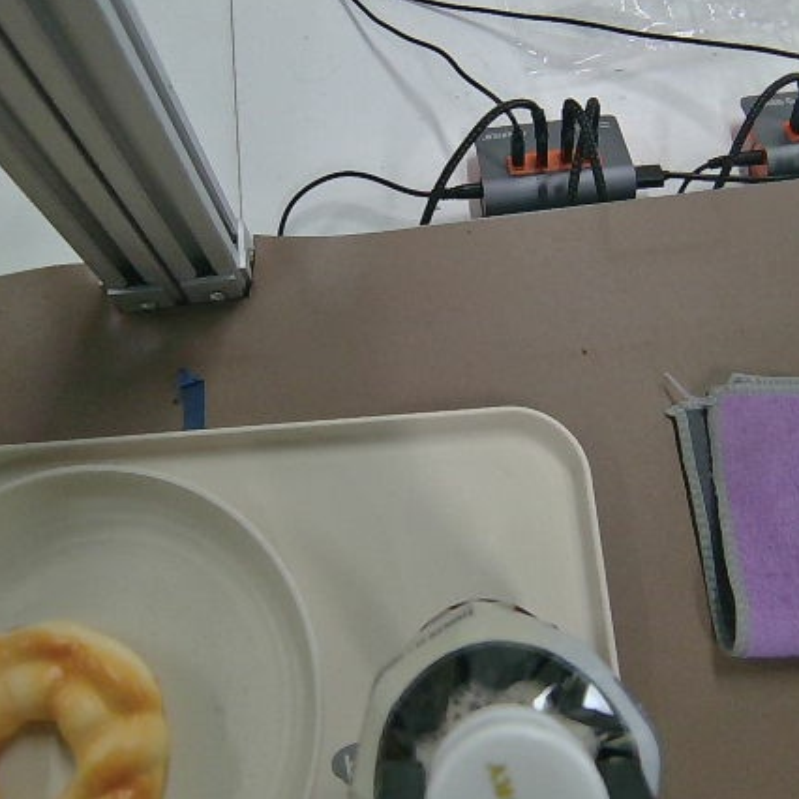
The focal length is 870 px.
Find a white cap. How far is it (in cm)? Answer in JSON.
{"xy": [509, 753], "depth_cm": 15.4}
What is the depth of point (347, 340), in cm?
41.6
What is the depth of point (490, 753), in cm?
15.3
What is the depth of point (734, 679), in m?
0.36
